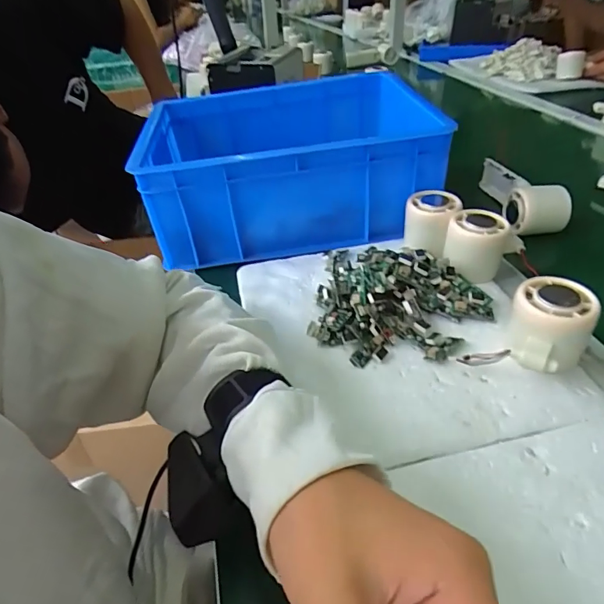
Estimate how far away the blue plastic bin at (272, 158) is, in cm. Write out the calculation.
Edges: (130, 173), (455, 123)
Physical span ≈ 42.6 cm
Span in pixels = √((455 − 130)² + (173 − 123)²) = 329 px
Focal length ≈ 440 px
Depth = focal length × physical span / span in pixels = 440 × 42.6 / 329 = 57.0 cm
